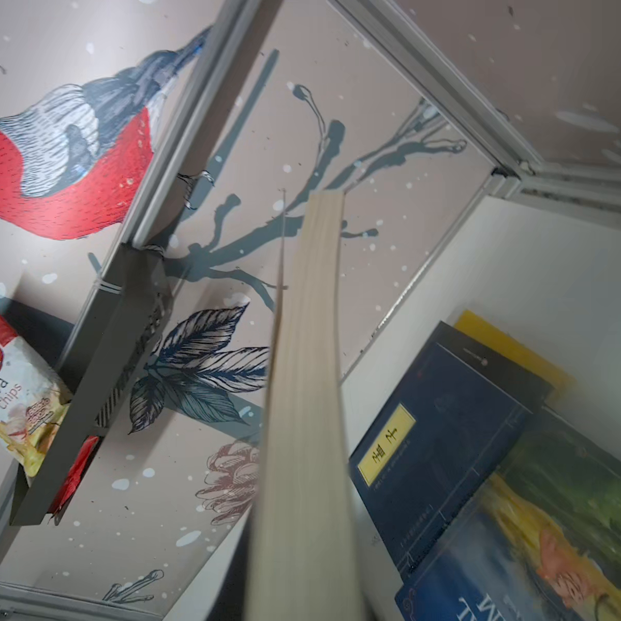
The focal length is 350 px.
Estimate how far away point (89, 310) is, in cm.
50.0
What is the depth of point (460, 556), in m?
0.28
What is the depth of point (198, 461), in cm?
71.5
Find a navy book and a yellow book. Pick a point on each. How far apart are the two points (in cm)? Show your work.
Navy book: at (446, 428), depth: about 34.7 cm
Yellow book: at (474, 326), depth: about 41.6 cm
Gap across the image: about 11.1 cm
Depth gap = 41.6 - 34.7 = 6.9 cm
Distance = sqrt(gap across the image^2 + depth gap^2) = sqrt(11.1^2 + 6.9^2) = 13.1 cm
